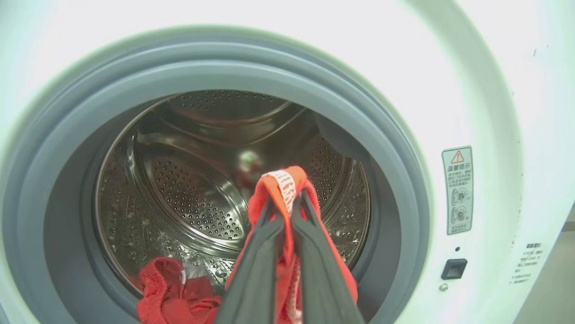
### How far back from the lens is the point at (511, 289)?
7.1 in

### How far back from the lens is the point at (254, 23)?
4.5 in

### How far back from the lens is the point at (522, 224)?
6.5 in

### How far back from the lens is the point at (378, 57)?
4.9 in

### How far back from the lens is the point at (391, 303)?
7.6 in

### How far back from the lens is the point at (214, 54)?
4.5 in

